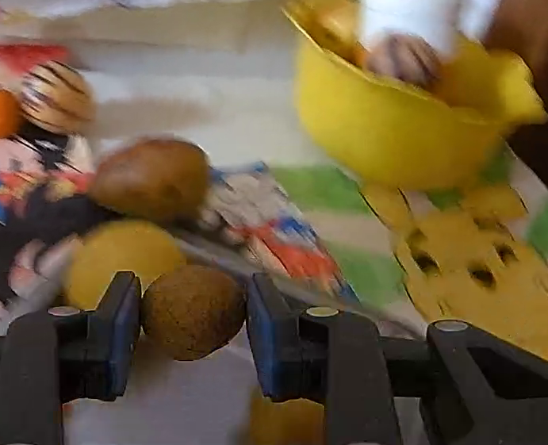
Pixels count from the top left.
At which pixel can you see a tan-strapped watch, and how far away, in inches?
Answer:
Can't see any tan-strapped watch
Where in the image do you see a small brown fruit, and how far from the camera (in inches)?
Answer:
x=193, y=310, 6 inches
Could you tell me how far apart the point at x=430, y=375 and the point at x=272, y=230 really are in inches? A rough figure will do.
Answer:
11 inches
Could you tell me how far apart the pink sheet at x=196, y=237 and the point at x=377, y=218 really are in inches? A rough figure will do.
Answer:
No pink sheet in view
